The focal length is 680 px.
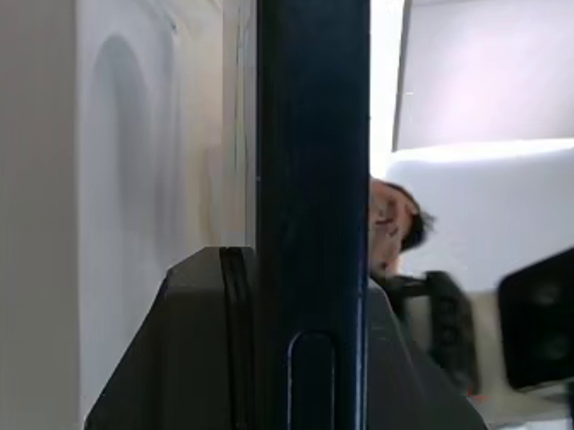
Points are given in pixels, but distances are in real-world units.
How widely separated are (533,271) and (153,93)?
151 millimetres

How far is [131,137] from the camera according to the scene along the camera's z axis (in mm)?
232

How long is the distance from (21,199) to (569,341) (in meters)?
0.17

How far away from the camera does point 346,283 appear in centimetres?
6.0

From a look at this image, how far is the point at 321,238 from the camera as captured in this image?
60mm

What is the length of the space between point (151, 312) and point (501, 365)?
0.19 m

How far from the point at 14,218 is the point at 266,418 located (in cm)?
11.2

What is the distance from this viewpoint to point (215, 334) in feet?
0.23

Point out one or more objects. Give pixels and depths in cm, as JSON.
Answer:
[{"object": "phone", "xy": [314, 52], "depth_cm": 5.9}]

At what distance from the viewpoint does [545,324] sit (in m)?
0.23

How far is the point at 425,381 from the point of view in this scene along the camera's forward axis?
0.07m

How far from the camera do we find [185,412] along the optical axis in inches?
2.53

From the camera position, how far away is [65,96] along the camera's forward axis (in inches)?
6.63

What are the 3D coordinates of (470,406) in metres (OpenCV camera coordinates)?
(0.019, 0.020, 0.073)

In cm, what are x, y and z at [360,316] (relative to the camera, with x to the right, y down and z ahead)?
(0.6, 0.9, 6.0)
